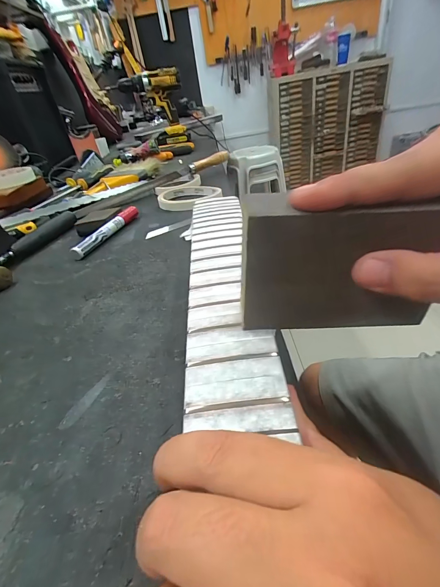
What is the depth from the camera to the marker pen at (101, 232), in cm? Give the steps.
Edge pixels: (74, 256), (137, 208)
Physical size across the line of sight ≈ 10.3 cm
Size in the image = sqrt((137 - 74)^2 + (256 - 208)^2) = 79 px
Focal length ≈ 300 px
Depth = focal length * physical size / size in the image = 300 * 10.3 / 79 = 39.1 cm
